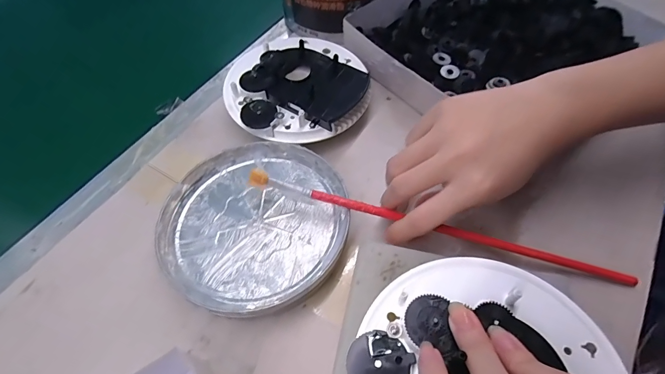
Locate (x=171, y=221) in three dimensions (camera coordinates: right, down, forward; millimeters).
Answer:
(-117, 25, 258)

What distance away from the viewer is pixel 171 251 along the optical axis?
0.243m

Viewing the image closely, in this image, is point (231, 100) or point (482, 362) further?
point (231, 100)

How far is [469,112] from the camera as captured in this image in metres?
0.206

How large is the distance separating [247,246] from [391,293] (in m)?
0.103

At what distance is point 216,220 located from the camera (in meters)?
0.255

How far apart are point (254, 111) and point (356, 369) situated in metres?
0.200

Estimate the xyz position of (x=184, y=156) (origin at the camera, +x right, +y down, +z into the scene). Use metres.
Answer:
(-0.126, -0.026, 0.303)

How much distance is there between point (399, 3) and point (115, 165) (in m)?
0.318

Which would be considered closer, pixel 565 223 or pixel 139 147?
pixel 565 223

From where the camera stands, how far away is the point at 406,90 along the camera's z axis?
31.2 centimetres

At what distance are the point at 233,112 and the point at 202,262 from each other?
127 mm

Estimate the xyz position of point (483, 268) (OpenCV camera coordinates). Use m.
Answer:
(0.085, 0.046, 0.201)

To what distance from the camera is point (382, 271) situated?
0.693ft

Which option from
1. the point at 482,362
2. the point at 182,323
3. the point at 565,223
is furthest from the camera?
the point at 565,223

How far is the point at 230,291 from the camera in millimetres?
225

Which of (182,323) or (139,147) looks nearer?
(182,323)

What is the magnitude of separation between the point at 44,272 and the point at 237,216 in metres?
0.140

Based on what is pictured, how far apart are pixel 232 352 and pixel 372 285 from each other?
0.095m

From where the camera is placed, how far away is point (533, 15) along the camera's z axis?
1.130ft

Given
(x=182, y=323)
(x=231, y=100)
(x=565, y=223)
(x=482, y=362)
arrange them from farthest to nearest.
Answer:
(x=231, y=100) → (x=565, y=223) → (x=182, y=323) → (x=482, y=362)

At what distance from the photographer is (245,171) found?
0.281 metres

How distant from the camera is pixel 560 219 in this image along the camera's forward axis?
10.05 inches
